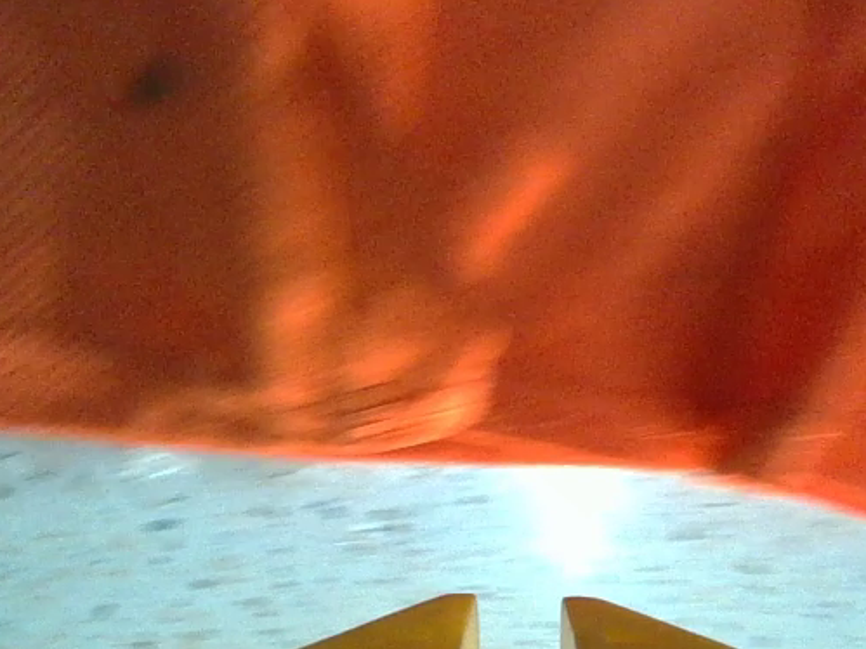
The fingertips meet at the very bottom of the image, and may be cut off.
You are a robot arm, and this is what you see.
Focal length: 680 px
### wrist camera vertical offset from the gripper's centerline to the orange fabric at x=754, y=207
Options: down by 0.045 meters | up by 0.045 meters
up by 0.045 meters

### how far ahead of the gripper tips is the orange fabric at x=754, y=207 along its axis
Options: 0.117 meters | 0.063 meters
0.063 meters

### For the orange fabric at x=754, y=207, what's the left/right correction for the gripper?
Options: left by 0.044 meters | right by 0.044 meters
right by 0.044 meters

